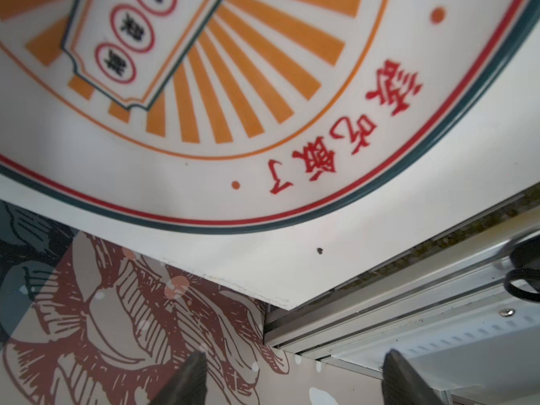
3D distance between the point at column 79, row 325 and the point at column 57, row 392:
3.6 cm
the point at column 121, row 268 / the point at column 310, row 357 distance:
20.8 cm
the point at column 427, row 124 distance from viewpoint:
7.8 cm
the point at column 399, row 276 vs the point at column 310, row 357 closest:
the point at column 399, row 276
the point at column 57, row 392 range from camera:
17.7 cm
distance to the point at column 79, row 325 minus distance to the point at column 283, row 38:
12.3 cm
